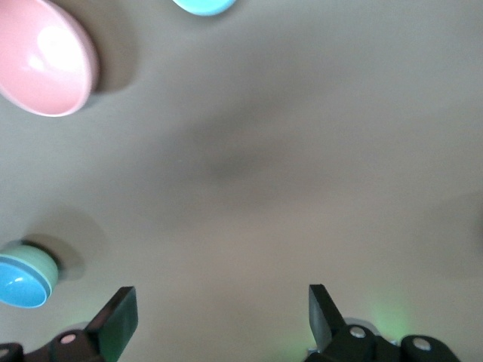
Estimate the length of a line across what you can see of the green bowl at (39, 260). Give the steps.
True span ≈ 12.6 cm
Edges: (29, 246), (29, 308)
Apparent span = 308 - 246 = 62 px
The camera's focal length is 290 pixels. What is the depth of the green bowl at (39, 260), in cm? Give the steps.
Depth = focal length · true span / apparent span = 290 · 12.6 / 62 = 58.9 cm
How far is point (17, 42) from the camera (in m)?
0.350
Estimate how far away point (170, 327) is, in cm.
68.3
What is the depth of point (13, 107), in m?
0.431
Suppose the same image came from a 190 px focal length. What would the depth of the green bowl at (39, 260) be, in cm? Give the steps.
Depth = focal length · true span / apparent span = 190 · 12.6 / 62 = 38.6 cm
